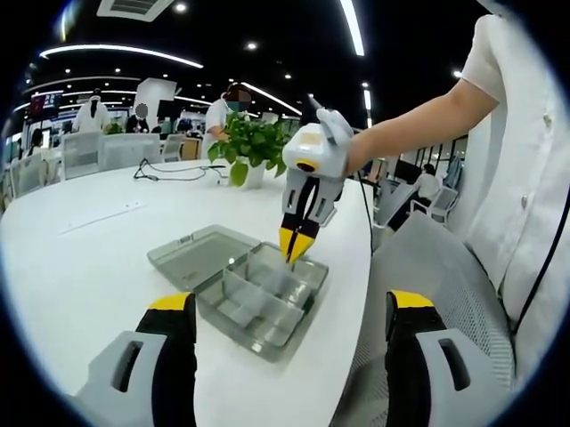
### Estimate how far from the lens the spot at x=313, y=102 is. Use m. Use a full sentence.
The distance between the camera and the spot at x=313, y=102 comes out to 1.95 m.

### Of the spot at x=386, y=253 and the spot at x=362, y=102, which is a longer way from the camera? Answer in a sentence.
For the spot at x=386, y=253 versus the spot at x=362, y=102, the deeper object is the spot at x=362, y=102.

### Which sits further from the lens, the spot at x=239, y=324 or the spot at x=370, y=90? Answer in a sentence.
Measured from the camera, the farther of the spot at x=370, y=90 and the spot at x=239, y=324 is the spot at x=370, y=90.

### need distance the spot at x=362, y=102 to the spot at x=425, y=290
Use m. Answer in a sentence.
The distance separating the spot at x=362, y=102 and the spot at x=425, y=290 is roughly 5.33 m.

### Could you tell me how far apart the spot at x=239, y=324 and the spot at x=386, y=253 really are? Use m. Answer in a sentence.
The distance separating the spot at x=239, y=324 and the spot at x=386, y=253 is roughly 0.35 m.

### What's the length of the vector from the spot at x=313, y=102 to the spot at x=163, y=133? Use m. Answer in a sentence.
The vector from the spot at x=313, y=102 to the spot at x=163, y=133 has a length of 2.79 m.

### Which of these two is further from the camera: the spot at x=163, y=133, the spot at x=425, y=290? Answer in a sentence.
Depth comparison of the spot at x=163, y=133 and the spot at x=425, y=290: the farther is the spot at x=163, y=133.

